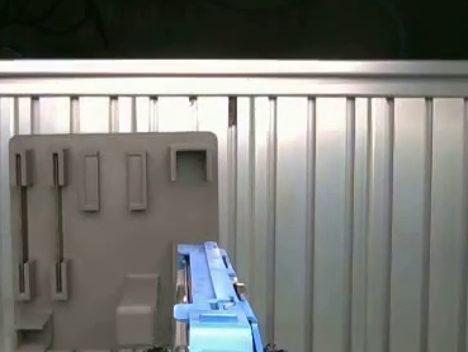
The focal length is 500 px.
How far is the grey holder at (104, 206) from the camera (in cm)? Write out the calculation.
True size ≈ 19.0 cm
Edge pixels: (13, 245), (207, 241)
Size in pixels = √((207 - 13)² + (245 - 241)²) = 194 px
Distance = focal length × true size / size in pixels = 500 × 19.0 / 194 = 49.0 cm
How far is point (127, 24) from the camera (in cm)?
131.8
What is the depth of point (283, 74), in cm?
50.3
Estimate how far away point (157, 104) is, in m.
0.506
